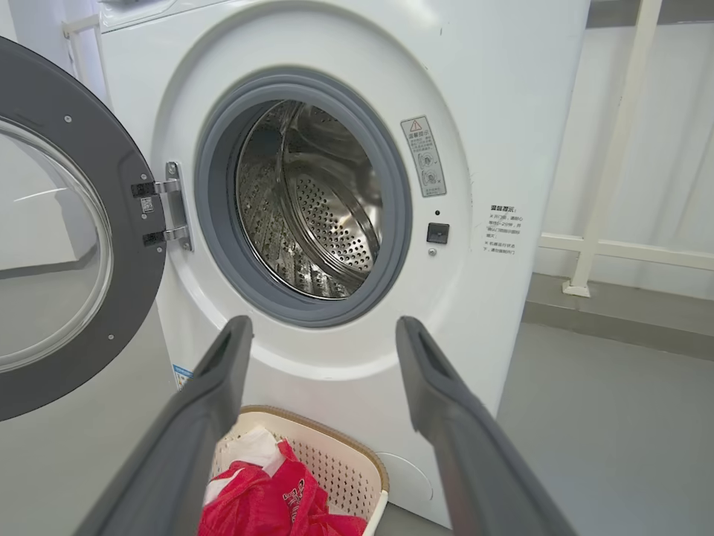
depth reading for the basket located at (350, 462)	51 cm
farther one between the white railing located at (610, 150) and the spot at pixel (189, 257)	the white railing located at (610, 150)
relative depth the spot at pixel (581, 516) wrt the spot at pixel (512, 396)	-23 cm
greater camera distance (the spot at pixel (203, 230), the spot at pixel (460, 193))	the spot at pixel (203, 230)
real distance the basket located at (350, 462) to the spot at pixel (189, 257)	39 cm
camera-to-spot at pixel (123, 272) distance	45 cm
